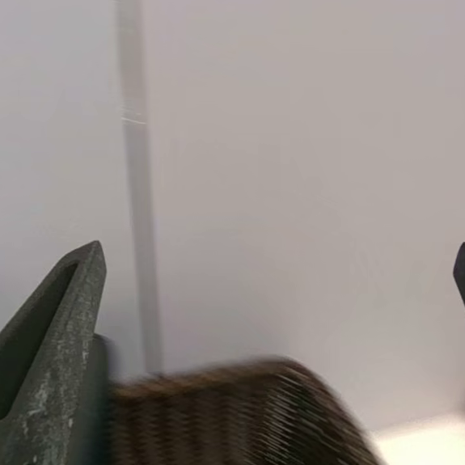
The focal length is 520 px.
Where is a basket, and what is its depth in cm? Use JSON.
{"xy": [235, 438], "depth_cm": 40.3}
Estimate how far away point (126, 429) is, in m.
0.37
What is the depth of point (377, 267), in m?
0.39
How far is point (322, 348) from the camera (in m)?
0.41
